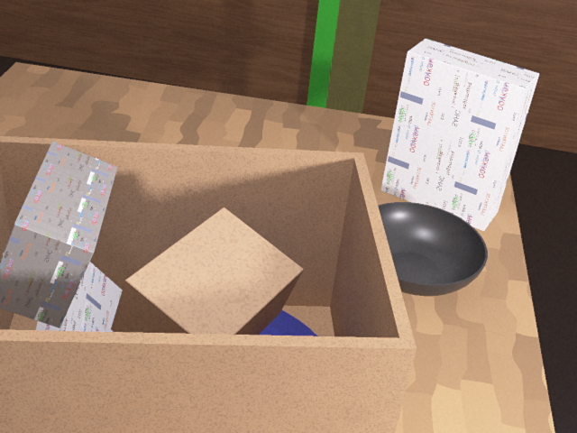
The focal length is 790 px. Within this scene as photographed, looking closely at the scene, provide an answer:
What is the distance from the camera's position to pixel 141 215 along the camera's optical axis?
88.7 centimetres

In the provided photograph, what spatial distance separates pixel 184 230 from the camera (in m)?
0.904

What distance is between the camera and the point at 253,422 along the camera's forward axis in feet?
2.194

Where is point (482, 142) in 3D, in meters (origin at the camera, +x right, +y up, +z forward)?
(0.268, 0.102, 1.090)

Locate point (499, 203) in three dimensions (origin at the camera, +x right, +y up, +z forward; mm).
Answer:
(317, 20, 1188)

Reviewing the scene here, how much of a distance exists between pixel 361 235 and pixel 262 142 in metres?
0.535

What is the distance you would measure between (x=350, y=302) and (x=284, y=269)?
135mm

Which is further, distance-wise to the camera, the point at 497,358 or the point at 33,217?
the point at 497,358

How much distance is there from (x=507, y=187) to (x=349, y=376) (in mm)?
710

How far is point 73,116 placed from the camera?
1.317 metres

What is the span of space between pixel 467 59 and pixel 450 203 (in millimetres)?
211

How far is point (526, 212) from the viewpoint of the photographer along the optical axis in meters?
2.748

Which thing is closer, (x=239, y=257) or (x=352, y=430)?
(x=352, y=430)

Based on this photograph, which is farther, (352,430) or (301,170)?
(301,170)

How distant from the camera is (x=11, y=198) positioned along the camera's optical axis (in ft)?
2.834

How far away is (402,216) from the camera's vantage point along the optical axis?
111.1 cm

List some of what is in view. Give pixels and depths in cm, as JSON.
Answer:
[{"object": "box", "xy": [209, 283], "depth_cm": 70.6}, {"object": "bowl", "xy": [432, 248], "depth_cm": 109.8}]

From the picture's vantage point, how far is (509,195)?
1.244 metres
